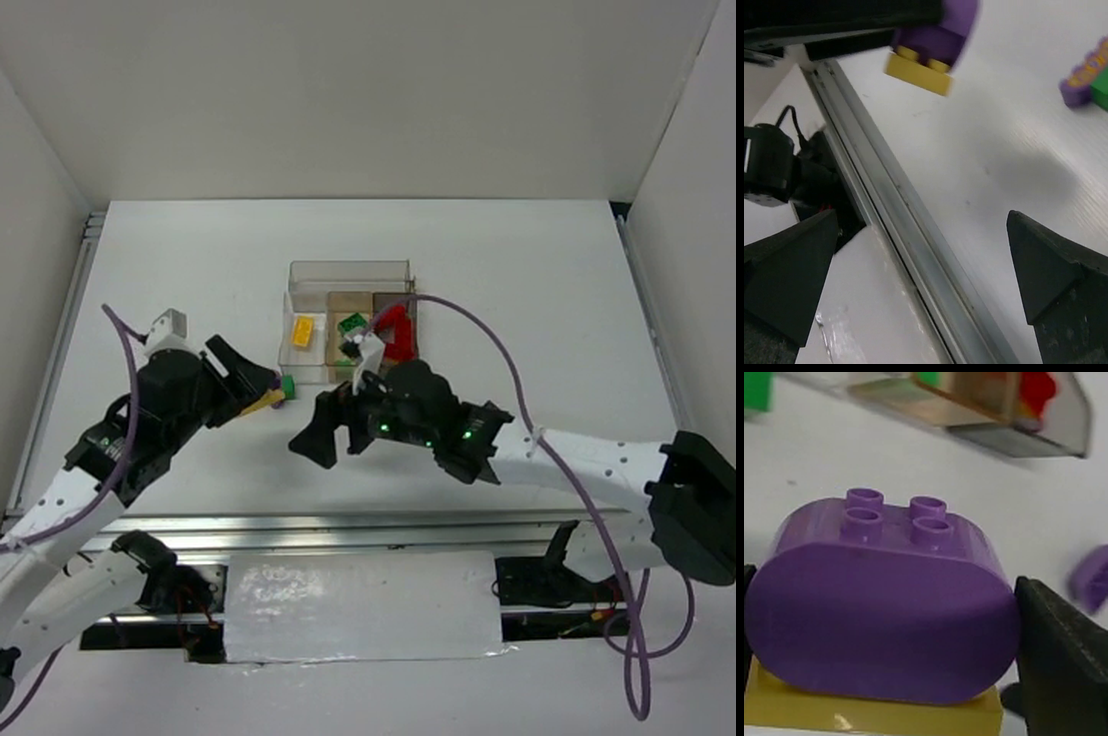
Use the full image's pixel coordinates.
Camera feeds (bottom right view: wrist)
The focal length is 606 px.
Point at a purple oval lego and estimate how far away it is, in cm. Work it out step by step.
Pixel: (882, 606)
Edge pixels: (751, 582), (1016, 609)
Apparent span = sqrt((1016 - 751)**2 + (609 - 582)**2) = 266 px
Actual span ~ 5.7 cm
Distance from the camera = focal length * actual span / apparent span = 606 * 5.7 / 266 = 13.0 cm
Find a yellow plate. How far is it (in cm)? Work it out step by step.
Pixel: (876, 713)
Edge pixels: (744, 691), (1002, 715)
Apparent span = sqrt((1002 - 744)**2 + (715 - 691)**2) = 259 px
Actual span ~ 6.0 cm
Distance from the camera = focal length * actual span / apparent span = 606 * 6.0 / 259 = 14.0 cm
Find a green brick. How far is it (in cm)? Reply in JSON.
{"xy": [755, 378], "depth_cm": 28.9}
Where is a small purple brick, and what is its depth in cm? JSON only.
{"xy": [1098, 575], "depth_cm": 49.6}
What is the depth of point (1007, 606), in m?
0.132
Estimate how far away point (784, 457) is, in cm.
33.4
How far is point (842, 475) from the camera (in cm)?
35.9
